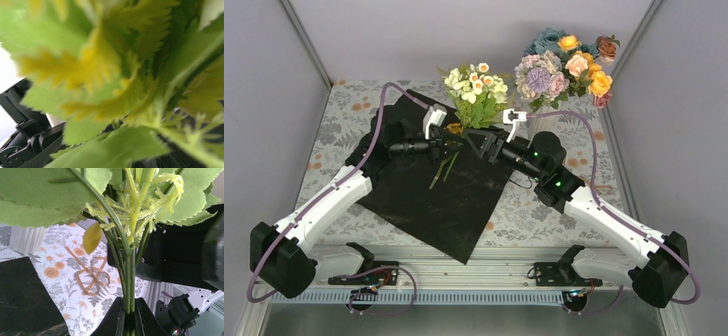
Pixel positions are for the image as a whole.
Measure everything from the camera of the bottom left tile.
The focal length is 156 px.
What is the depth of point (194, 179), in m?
0.080
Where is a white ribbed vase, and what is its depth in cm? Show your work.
Pixel: (26, 239)
Edge pixels: (9, 240), (42, 240)
Size in pixels = 42 - 9 = 33 px
Real size ~ 9.1 cm
Depth = focal length * real size / size in pixels = 156 * 9.1 / 33 = 43.0 cm
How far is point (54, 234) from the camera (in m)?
0.582
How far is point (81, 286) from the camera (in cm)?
48.0
